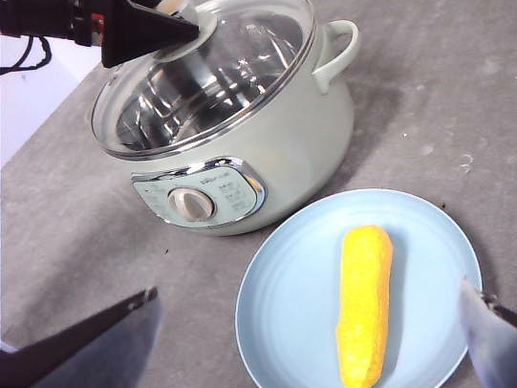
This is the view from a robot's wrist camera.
For the fingers to line up with the plate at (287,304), the hand should shift 22 millimeters to the left.
Only counting the approach direction, the plate is forward of the fingertip plane by 208 millimeters.
As shown by the wrist cam, the gripper reaches the plate in aim by moving down.
